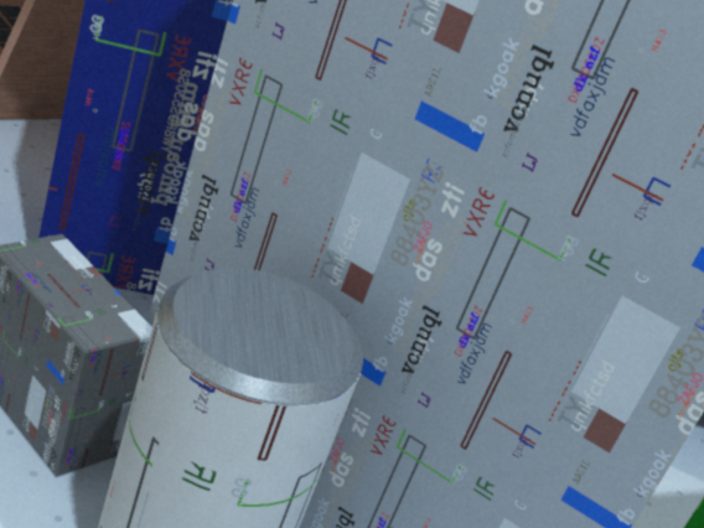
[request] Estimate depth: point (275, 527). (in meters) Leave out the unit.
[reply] 0.362
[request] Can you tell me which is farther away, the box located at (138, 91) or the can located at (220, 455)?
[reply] box
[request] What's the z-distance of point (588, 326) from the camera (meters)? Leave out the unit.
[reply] 0.352
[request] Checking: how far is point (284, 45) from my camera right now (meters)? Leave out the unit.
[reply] 0.373
